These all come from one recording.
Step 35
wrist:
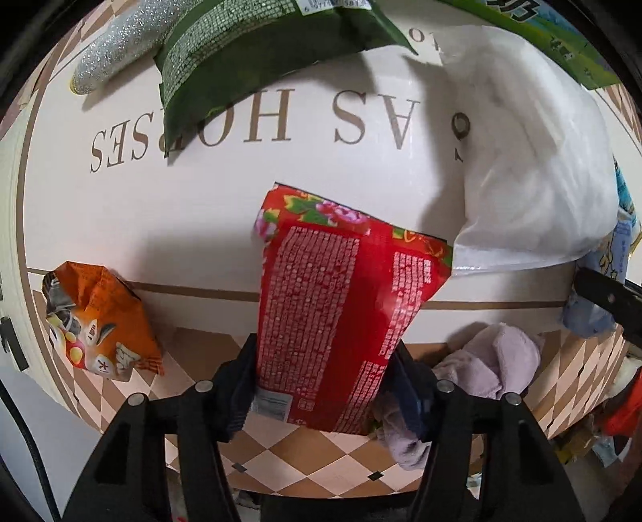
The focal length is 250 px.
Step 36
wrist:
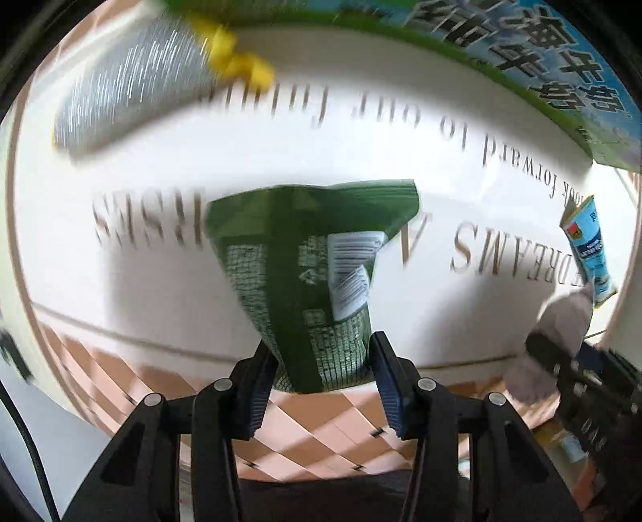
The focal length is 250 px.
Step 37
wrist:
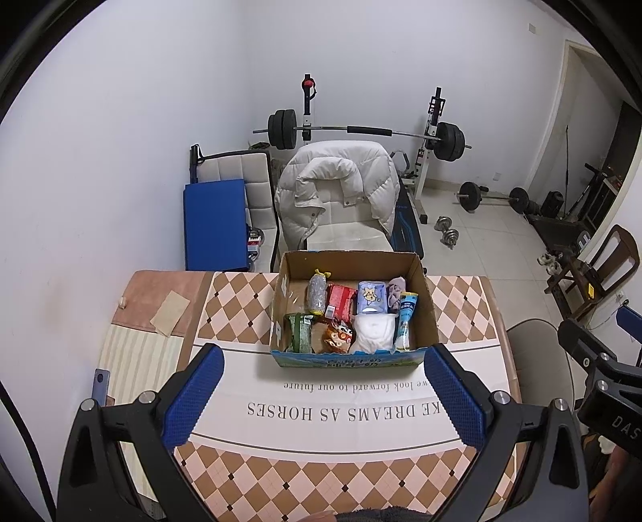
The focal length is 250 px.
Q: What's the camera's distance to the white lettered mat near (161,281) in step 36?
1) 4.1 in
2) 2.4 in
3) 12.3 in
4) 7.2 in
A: 1
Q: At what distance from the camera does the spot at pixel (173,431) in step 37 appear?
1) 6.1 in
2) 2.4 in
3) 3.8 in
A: 2
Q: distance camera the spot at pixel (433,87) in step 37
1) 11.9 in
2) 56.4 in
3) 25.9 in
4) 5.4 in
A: 2
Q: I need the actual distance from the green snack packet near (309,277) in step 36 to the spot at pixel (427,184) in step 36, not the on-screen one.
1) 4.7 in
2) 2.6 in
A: 2
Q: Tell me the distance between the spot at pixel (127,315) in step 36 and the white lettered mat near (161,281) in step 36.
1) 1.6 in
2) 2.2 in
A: 1
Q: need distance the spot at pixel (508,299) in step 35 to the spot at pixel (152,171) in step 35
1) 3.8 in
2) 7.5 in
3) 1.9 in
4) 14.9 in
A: 2
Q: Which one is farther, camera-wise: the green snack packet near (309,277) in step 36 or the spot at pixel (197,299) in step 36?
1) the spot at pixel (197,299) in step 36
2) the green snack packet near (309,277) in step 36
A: 1
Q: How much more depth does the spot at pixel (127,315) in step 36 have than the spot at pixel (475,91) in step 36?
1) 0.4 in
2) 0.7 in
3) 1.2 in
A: 3
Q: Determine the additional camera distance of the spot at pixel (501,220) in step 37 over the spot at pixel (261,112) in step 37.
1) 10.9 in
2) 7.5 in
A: 1
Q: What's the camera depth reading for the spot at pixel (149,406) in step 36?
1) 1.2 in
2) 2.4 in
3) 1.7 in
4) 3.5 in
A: 2
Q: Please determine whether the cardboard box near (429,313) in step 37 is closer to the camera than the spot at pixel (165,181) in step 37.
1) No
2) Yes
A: 2
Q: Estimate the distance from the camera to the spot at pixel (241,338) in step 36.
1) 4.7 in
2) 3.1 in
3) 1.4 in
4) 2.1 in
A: 1
